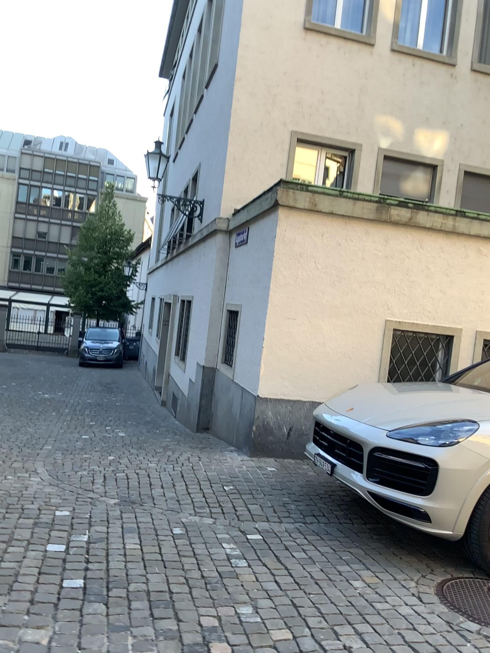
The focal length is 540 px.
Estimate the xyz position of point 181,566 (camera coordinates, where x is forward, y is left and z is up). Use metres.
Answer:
(3.31, 0.38, -1.50)

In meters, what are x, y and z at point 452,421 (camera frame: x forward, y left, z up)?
(3.82, -1.46, -0.72)

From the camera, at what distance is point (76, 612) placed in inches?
104

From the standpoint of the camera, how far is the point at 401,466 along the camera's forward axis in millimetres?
3660

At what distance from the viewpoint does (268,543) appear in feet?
12.5

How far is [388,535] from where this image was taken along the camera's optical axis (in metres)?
4.16

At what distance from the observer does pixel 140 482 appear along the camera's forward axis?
4.98 m

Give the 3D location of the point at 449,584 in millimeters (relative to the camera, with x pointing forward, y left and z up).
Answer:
(3385, -1278, -1651)

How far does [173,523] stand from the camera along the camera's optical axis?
13.2ft

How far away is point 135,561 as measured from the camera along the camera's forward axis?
3.31 m

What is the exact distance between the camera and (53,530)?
366cm

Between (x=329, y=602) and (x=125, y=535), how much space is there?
4.78 ft

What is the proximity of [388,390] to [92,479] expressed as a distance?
276cm

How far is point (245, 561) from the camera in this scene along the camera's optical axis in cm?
346
